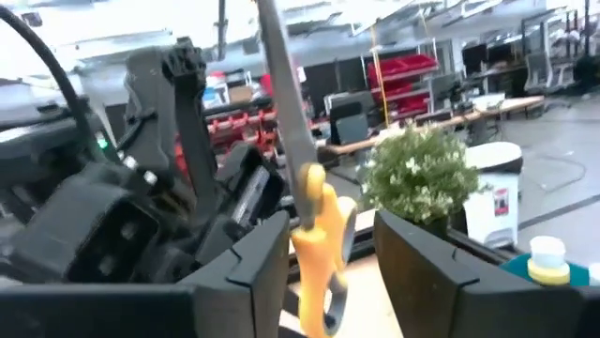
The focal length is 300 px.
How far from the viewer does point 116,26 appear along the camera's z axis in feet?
13.125

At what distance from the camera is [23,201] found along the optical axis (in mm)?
184

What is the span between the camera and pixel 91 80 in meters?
4.317

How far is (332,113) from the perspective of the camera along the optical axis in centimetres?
223.9

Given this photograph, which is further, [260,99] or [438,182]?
[260,99]

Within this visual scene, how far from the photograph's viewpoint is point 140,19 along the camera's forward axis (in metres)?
3.990

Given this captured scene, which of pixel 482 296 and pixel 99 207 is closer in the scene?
pixel 482 296

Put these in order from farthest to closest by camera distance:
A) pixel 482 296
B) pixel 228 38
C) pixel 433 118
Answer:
pixel 228 38 → pixel 433 118 → pixel 482 296

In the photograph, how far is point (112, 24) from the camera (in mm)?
3984

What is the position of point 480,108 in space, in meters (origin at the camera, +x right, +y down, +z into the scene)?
(1.414, -0.501, 2.391)

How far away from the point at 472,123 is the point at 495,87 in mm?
2783

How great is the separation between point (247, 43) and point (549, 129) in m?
4.420

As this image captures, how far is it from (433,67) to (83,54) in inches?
189.45

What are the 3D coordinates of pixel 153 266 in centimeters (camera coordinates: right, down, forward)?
(-8.3, 5.2, 16.8)

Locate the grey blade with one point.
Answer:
[280,84]

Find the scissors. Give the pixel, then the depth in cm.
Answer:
(319, 225), 12.4 cm

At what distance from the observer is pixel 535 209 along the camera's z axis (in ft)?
7.307

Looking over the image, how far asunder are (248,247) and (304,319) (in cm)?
7.3

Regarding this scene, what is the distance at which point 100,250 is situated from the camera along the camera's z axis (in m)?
0.141
